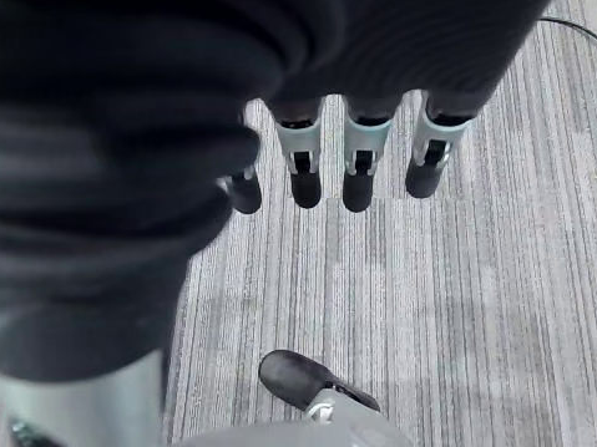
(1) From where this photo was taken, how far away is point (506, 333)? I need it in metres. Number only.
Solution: 0.607
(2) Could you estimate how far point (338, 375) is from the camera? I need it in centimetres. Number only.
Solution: 59.6
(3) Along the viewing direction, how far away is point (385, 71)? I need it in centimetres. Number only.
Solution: 9.2
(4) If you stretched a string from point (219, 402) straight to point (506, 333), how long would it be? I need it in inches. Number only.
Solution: 18.2
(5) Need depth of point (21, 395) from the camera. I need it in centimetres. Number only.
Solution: 6.5
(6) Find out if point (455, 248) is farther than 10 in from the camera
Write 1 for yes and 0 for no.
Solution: 1
